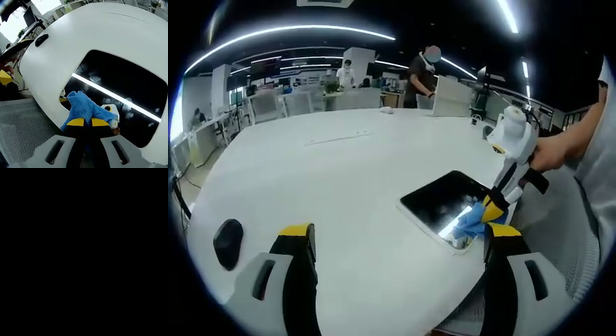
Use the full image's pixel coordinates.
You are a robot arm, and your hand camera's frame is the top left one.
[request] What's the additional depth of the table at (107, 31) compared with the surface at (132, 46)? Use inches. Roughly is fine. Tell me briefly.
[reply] Estimated 2 in.
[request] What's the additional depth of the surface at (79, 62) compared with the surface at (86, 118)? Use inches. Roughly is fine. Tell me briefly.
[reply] Estimated 3 in.
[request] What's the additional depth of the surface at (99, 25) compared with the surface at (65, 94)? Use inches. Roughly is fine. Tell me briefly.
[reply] Estimated 3 in.
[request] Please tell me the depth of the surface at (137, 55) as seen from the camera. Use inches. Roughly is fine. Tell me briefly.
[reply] Close to 6 in.
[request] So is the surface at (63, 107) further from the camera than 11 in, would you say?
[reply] No.
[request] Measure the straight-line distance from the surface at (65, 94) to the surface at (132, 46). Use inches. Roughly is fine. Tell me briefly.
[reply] Straight line: 9 in.
